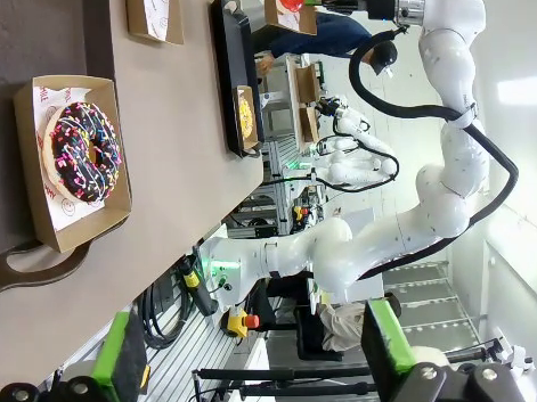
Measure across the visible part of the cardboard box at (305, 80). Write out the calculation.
Real size: about 25.2 cm
Endpoints: (303, 67), (311, 103)
Apparent size = sqrt((311 - 303)^2 + (103 - 67)^2) = 37 px
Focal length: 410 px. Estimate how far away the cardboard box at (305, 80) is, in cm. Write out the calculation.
Distance = focal length * real size / apparent size = 410 * 25.2 / 37 = 279.2 cm
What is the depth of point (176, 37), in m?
0.627
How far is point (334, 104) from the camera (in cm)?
282.0
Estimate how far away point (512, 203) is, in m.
3.150
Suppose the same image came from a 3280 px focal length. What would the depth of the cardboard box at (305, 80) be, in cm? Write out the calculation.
Distance = focal length * real size / apparent size = 3280 * 25.2 / 37 = 2233.9 cm
